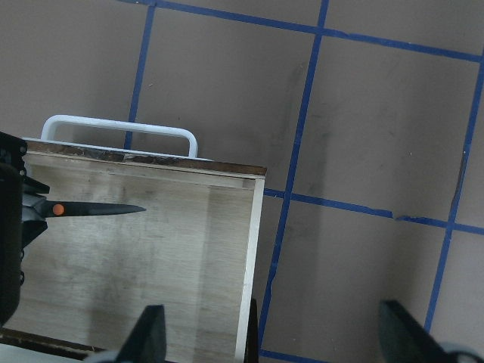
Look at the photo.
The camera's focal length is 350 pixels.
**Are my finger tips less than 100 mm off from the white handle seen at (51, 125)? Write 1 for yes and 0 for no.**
0

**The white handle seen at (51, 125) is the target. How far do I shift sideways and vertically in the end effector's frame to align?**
221 mm left, 99 mm up

